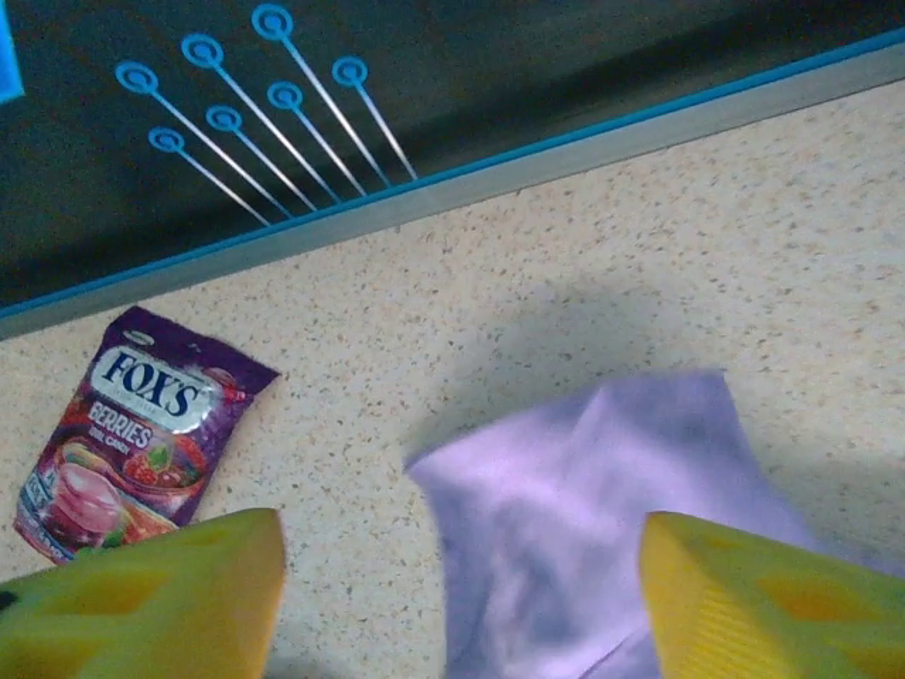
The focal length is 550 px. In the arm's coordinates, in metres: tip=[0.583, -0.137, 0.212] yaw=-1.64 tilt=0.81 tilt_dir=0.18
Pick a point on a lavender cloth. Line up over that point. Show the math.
Lavender cloth: at (542, 498)
Where the gripper would land: (558, 522)
Offset right in the image ~ -0.008 m
Offset up in the image ~ 0.011 m
Image right, in the arm's axes = (cos(yaw), sin(yaw)) = (cos(-1.64), sin(-1.64)) = (-0.069, -0.998)
Image up, in the arm's axes = (-sin(yaw), cos(yaw)) = (0.998, -0.069)
Move = offset right * image right + offset up * image up = -0.008 * (-0.069, -0.998) + 0.011 * (0.998, -0.069) = (0.012, 0.007) m
Goal = tip + move = (0.583, -0.137) + (0.012, 0.007) = (0.595, -0.130) m
Distance to move = sqrt(0.012**2 + 0.007**2) = 0.014 m
Lined up before moving (within 0.02 m)? 0.014 < 0.02, so yes
